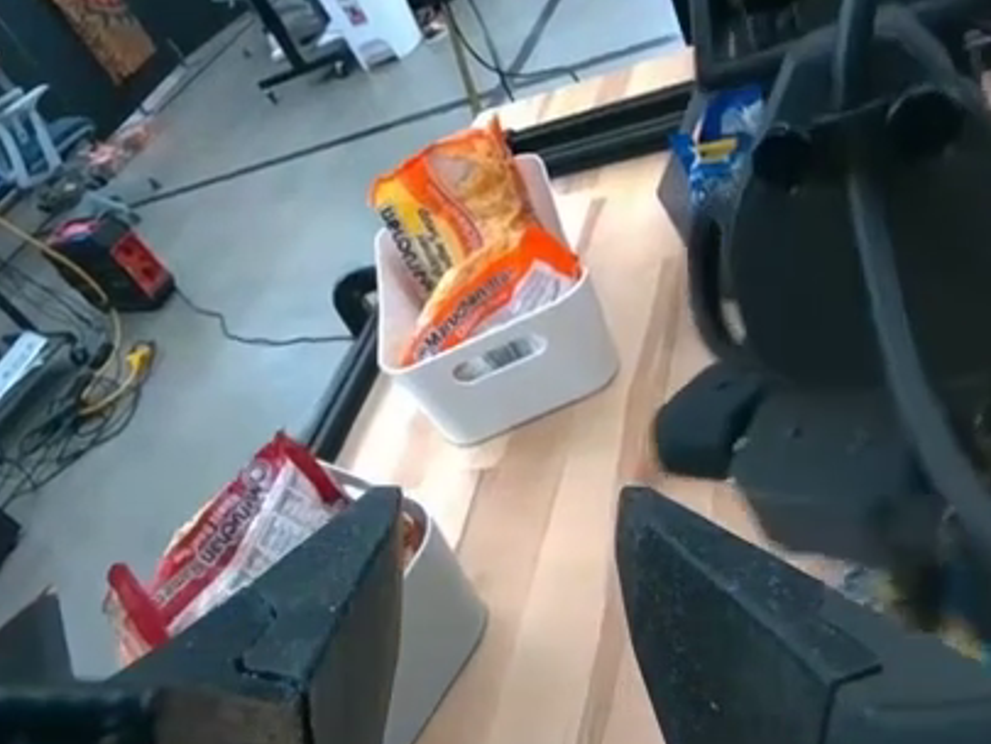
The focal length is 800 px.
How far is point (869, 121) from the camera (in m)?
0.155
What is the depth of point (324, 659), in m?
0.063
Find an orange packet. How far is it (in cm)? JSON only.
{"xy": [517, 275], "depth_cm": 48.7}
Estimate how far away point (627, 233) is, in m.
0.594
